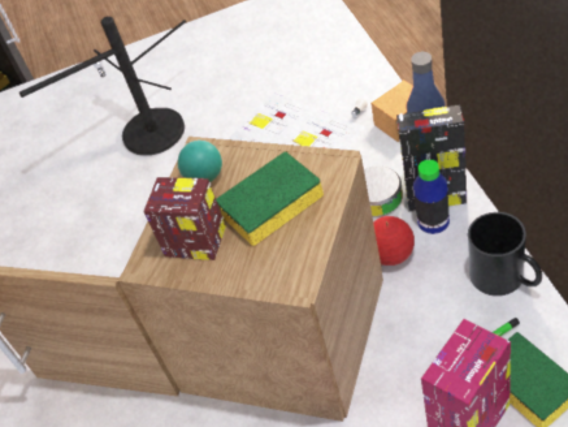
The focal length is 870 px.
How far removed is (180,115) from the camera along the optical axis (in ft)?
5.318

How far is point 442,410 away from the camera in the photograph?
104.2 centimetres

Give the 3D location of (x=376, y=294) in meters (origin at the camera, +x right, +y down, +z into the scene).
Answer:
(0.135, 0.119, 1.275)

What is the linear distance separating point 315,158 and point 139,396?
0.441 m

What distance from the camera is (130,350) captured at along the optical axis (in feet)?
3.832

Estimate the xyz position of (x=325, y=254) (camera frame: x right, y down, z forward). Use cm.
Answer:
(4.9, 4.8, 101.4)

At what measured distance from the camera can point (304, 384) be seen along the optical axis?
1121 millimetres

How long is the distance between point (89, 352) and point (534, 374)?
23.57 inches

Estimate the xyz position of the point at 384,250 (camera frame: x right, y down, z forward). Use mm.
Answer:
(148, 55, 1280)

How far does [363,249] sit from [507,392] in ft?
0.860

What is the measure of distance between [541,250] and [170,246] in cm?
123.6

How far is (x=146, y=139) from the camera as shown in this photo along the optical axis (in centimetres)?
159.4

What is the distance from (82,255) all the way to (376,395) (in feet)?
1.845

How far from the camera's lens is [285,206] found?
103.5cm

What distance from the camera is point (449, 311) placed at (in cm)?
125.4

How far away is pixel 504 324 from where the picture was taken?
1210 millimetres

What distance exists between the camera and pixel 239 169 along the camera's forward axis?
3.704ft
